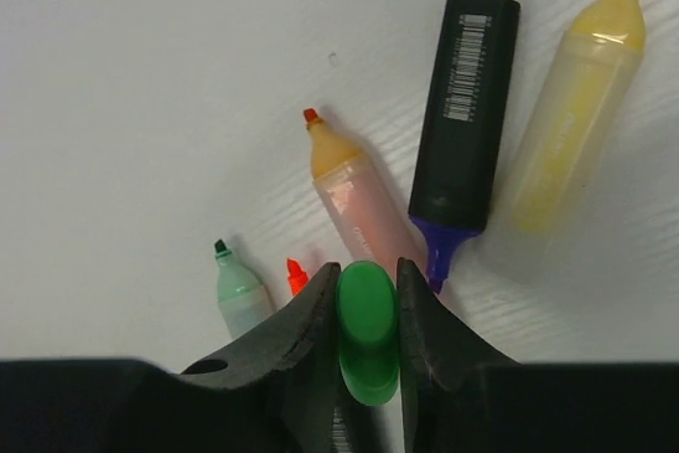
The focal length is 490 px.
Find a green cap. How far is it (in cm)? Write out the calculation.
Position in the image: (364, 291)
Edge pixels: (366, 262), (369, 404)
Apparent span = √((369 − 366)² + (404 − 262)²) = 142 px
True span ≈ 3.9 cm
Distance from the camera = focal length × true span / apparent span = 490 × 3.9 / 142 = 13.5 cm
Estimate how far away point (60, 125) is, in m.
0.247
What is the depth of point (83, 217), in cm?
25.4
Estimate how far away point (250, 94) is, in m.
0.200
